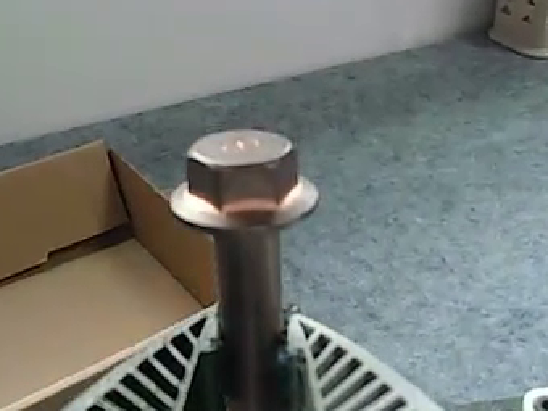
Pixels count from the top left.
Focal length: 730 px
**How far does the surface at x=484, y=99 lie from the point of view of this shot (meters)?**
0.579 meters.

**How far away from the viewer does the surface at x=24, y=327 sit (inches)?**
14.1 inches.

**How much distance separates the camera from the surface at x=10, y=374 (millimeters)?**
334 millimeters.

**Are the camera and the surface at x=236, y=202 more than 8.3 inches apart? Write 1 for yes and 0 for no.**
0

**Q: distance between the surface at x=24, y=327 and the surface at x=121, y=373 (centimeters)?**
27.2 centimeters.

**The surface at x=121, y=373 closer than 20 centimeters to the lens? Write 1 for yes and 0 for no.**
1

